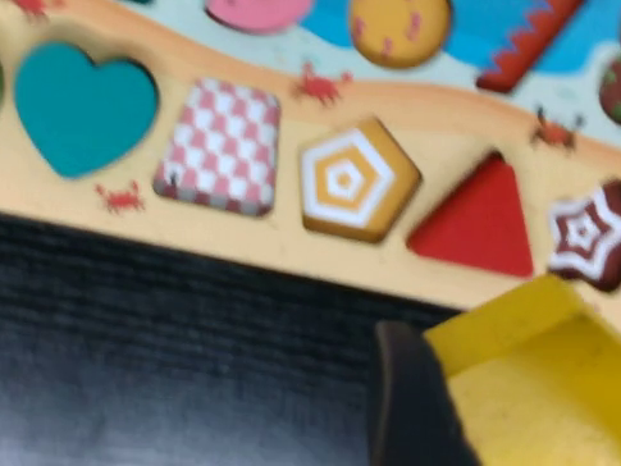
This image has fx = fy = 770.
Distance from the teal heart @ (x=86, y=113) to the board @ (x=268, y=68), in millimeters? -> 51 mm.
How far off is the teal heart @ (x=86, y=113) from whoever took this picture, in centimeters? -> 20.3 cm.
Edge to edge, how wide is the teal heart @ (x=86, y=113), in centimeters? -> 3.4 cm.
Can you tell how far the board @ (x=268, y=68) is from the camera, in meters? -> 0.213 m.
